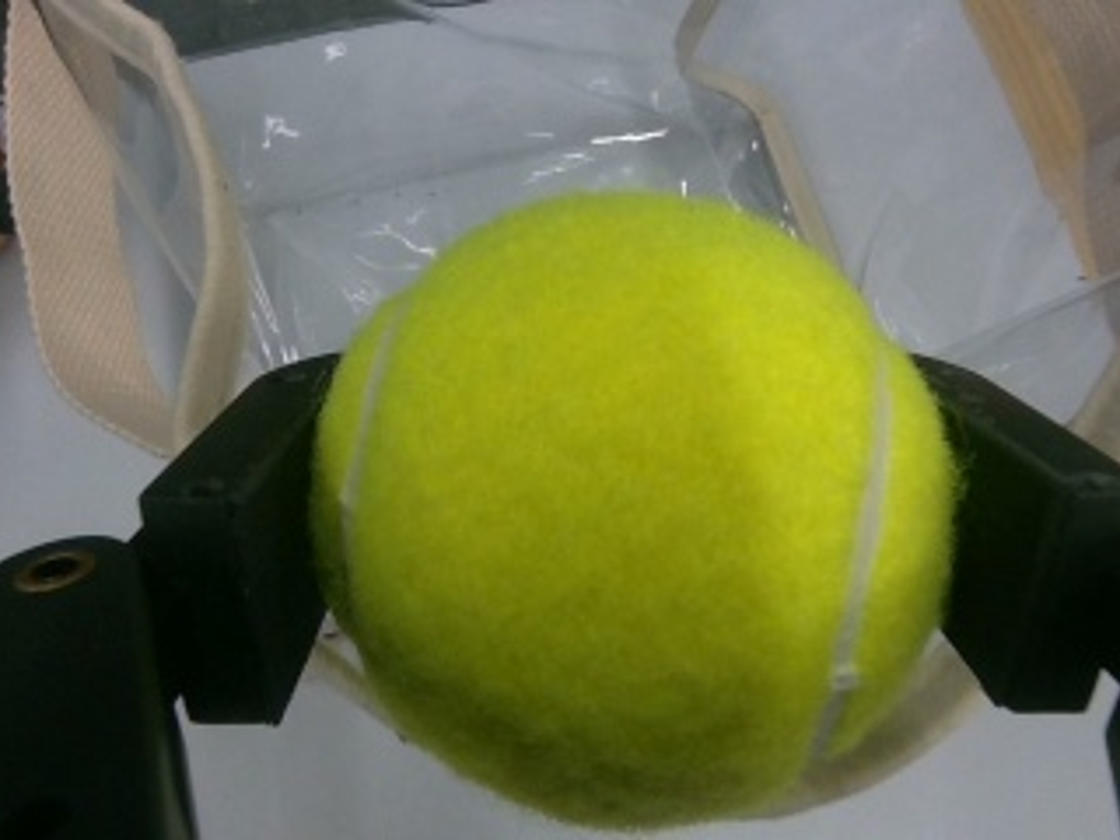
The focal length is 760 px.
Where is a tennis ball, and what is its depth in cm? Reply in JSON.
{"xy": [631, 505], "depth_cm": 6.5}
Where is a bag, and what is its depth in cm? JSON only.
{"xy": [974, 141], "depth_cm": 33.5}
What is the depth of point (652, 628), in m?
0.07
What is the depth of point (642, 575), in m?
0.07
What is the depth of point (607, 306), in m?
0.07
